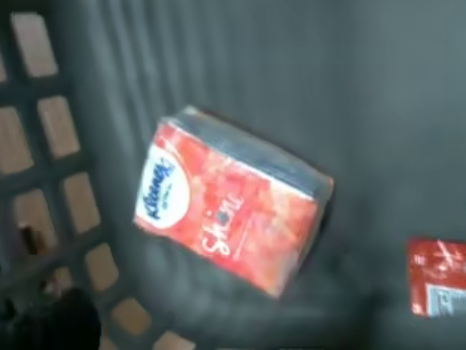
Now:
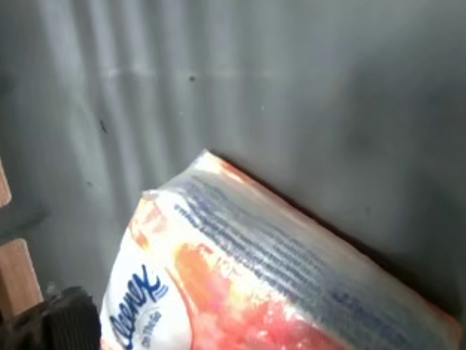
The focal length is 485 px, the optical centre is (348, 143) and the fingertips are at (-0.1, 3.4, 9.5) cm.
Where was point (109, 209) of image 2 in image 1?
[132, 156]
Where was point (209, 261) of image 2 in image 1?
[196, 146]
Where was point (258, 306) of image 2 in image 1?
[222, 164]
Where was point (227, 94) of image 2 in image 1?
[199, 82]
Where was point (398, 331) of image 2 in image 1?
[293, 171]
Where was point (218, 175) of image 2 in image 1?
[196, 115]
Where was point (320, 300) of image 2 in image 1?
[253, 159]
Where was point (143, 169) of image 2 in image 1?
[152, 127]
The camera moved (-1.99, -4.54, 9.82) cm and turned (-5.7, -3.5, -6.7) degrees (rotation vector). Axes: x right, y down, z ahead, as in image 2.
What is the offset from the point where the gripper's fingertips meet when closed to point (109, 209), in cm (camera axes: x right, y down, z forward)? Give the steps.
Match in image 1: (132, 156)
Lens distortion: small
Corrected for the turn = (132, 156) rotated by (5.7, 3.5, 6.7) degrees = (168, 85)
Parallax in y = 85 − 209 = -124 px
Pixels from centre = 85 − 143 = -58 px
Depth = (focal length × move down − pixels from centre × move ahead) ÷ parallax = (485 × (-4.54) − (-58) × 9.82) ÷ (-124) = (-2201.9 − (-569.56)) ÷ (-124) = -1632.34 ÷ (-124) = 13.2 cm
Right of the camera = (x − centre x) × depth ÷ focal length = (109 − 348) × 13.2 ÷ 485 = -6.5 cm
Down from the camera = (y − centre y) × depth ÷ focal length = (209 − 143) × 13.2 ÷ 485 = 1.8 cm
From the fingertips = (right, down, depth) − fingertips = (-6.5, 1.8, 13.2) − (-0.1, 3.4, 9.5) = (-6.4, -1.6, 3.7) cm
Is that point where the fingertips would close? no
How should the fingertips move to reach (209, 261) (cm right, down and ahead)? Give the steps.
Match in image 1: (196, 146)
Lens distortion: small
Corrected for the turn = (196, 146) rotated by (5.7, 3.5, 6.7) degrees = (231, 82)
Parallax in y = 82 − 261 = -179 px
Pixels from centre = 82 − 143 = -61 px
Depth = (focal length × move down − pixels from centre × move ahead) ÷ parallax = (485 × (-4.54) − (-61) × 9.82) ÷ (-179) = (-2201.9 − (-599.02)) ÷ (-179) = -1602.88 ÷ (-179) = 9.0 cm
Right of the camera = (x − centre x) × depth ÷ focal length = (209 − 348) × 9.0 ÷ 485 = -2.6 cm
Down from the camera = (y − centre y) × depth ÷ focal length = (261 − 143) × 9.0 ÷ 485 = 2.2 cm
From the fingertips = (right, down, depth) − fingertips = (-2.6, 2.2, 9.0) − (-0.1, 3.4, 9.5) = (-2.5, -1.2, -0.5) cm
Is that point where the fingertips would close? maybe
